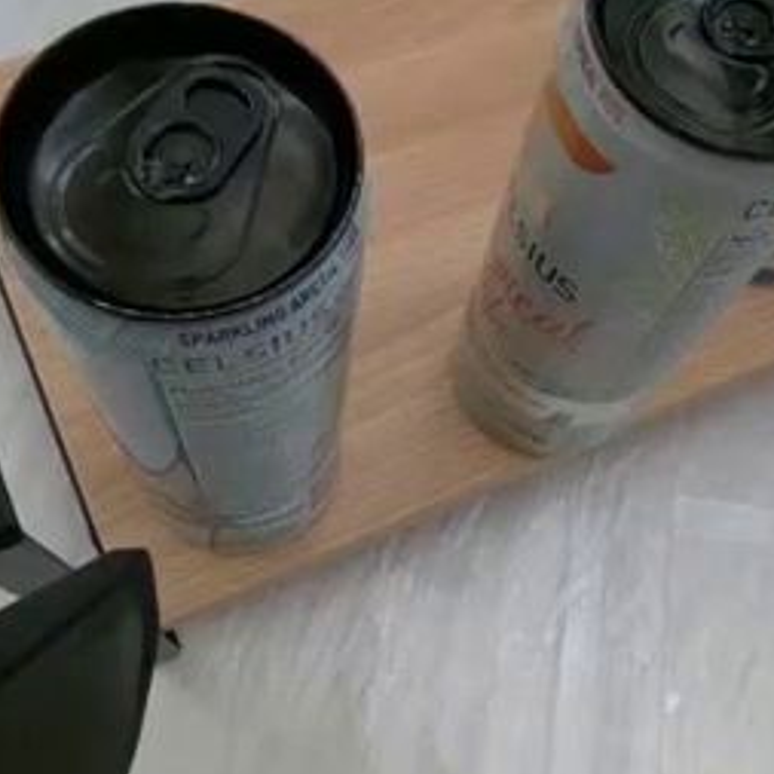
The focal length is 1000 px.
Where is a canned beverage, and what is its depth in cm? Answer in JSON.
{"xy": [175, 163], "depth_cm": 14.6}
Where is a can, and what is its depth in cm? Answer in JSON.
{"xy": [732, 41], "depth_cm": 16.3}
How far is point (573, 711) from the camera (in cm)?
32.2
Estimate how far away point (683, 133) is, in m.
0.16
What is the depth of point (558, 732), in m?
0.32
